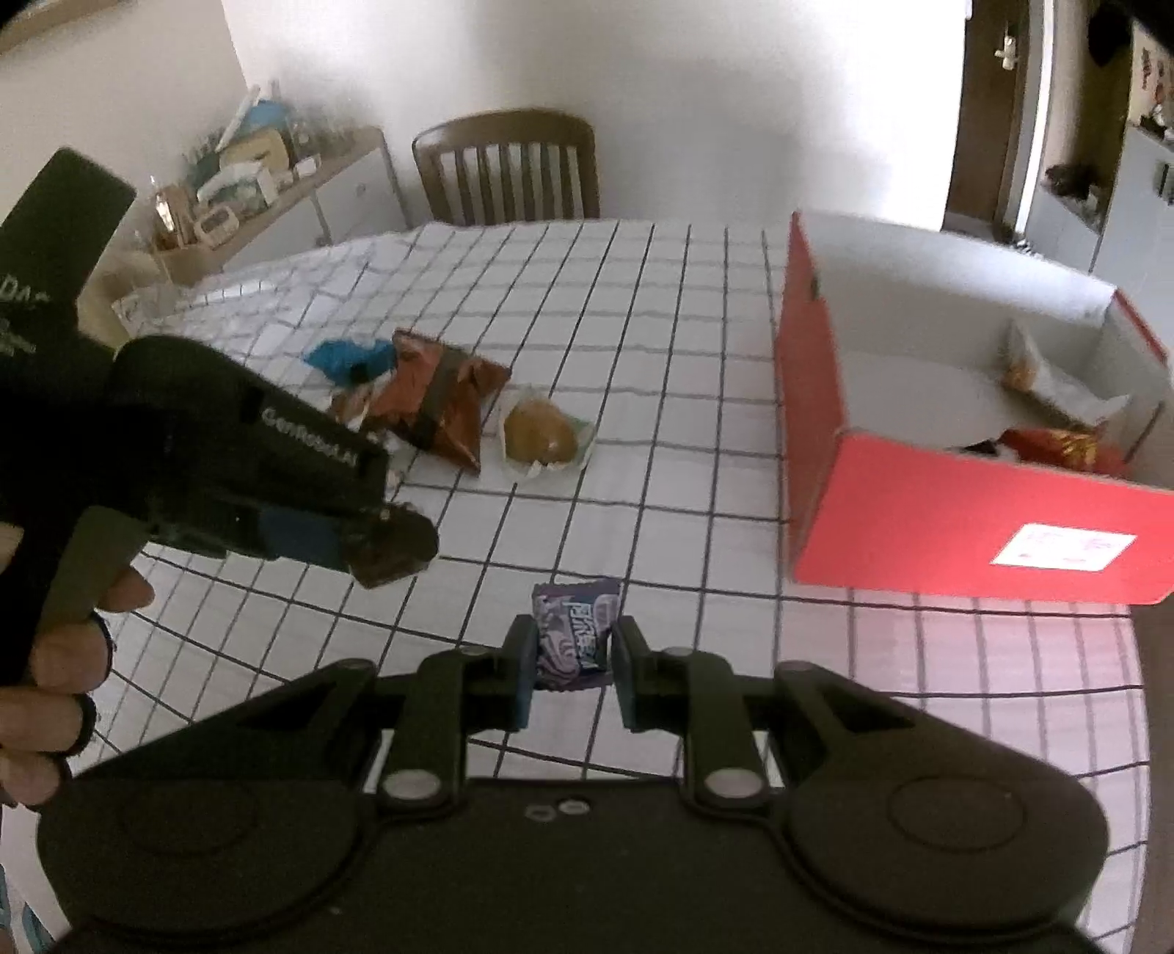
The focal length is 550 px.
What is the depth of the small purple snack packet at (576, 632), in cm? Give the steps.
Real span ≈ 2.6 cm
Edges: (576, 583), (576, 690)
Span in pixels = 690 - 583 = 107 px
Distance = focal length * real span / span in pixels = 550 * 2.6 / 107 = 13.4 cm
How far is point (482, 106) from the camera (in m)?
0.943
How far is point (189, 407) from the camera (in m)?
0.093
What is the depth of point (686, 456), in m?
0.316
